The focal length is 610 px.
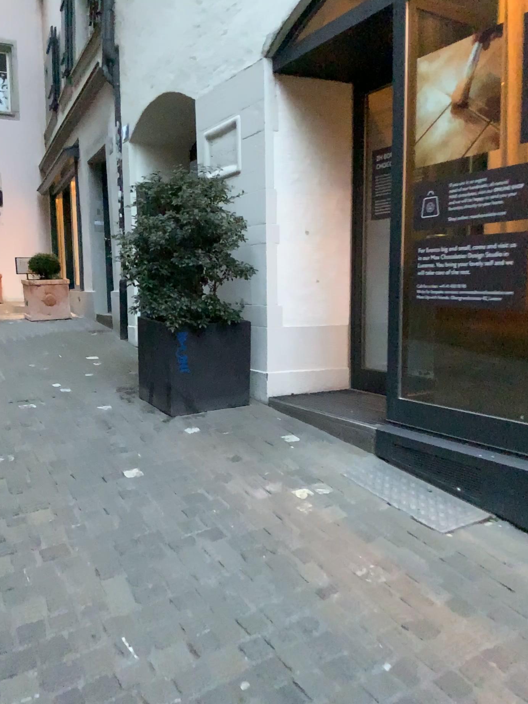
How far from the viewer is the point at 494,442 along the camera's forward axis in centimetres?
273

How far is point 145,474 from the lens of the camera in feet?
9.91

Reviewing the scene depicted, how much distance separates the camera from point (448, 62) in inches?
113

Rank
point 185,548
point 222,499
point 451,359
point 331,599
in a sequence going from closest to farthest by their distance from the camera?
1. point 331,599
2. point 185,548
3. point 222,499
4. point 451,359

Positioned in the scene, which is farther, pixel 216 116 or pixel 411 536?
pixel 216 116

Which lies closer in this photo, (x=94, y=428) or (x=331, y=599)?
(x=331, y=599)

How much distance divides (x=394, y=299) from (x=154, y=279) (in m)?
1.61

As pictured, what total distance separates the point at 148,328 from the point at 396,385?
1.83 metres

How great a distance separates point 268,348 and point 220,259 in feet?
2.46

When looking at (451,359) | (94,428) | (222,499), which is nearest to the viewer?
(222,499)

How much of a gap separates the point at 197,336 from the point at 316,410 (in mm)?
922

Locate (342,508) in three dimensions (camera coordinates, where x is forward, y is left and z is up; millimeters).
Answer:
(2687, -348, -692)

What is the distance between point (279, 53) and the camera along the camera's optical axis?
3.93m

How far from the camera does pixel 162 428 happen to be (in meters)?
3.71

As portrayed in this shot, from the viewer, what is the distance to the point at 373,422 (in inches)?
137

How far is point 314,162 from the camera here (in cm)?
426

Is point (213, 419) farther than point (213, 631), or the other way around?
point (213, 419)

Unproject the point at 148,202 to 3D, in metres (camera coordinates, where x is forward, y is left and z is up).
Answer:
(3.89, 0.74, 0.96)

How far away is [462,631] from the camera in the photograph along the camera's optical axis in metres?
1.90

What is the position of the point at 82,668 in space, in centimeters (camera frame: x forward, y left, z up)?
(172, 52, -90)

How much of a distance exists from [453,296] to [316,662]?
177cm

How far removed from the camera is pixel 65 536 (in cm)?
241

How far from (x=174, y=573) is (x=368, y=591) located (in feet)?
2.26
